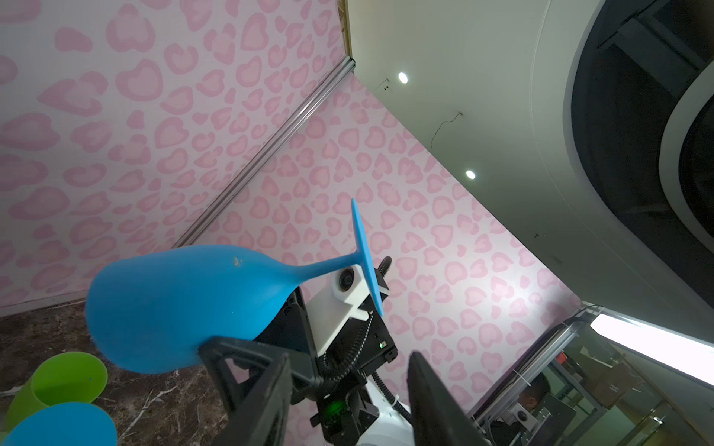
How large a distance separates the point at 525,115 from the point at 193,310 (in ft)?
7.768

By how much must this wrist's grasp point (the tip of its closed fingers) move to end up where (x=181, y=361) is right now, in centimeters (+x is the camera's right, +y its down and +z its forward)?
(-9.9, 2.7, 5.6)

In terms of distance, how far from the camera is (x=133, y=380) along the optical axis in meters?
0.571

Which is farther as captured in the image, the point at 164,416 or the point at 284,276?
the point at 164,416

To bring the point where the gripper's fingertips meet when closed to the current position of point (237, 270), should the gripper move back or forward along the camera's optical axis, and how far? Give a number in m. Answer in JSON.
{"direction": "forward", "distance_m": 0.066}

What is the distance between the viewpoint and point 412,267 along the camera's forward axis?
816mm

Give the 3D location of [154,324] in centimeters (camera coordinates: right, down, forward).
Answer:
(-10.8, 5.3, 13.9)

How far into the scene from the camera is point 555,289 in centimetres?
76.6

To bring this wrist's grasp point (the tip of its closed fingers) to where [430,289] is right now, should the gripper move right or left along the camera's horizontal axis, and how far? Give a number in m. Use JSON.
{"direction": "right", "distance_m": 0.269}

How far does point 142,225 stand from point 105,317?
0.651 metres

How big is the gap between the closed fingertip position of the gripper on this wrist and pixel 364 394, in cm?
27.9

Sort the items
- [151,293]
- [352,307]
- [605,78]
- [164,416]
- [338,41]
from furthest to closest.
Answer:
[605,78]
[338,41]
[164,416]
[352,307]
[151,293]

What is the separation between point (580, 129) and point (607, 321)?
183.4 cm

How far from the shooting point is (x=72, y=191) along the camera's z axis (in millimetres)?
456

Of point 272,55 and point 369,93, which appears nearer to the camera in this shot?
point 272,55

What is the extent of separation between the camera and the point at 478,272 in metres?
0.797

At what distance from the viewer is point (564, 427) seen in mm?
578

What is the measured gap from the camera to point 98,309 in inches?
5.50

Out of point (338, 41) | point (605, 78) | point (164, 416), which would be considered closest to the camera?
point (164, 416)

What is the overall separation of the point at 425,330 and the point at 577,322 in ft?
1.386

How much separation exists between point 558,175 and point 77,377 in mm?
2789

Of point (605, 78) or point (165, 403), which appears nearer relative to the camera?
point (165, 403)

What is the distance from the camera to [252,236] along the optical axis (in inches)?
33.46

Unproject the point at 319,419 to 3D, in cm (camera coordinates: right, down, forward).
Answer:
(-3.1, 20.9, 28.3)

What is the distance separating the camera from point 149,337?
5.51 inches

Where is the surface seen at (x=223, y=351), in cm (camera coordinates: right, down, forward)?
(-7.4, 7.2, 15.0)

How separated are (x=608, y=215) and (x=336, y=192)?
94.93 inches
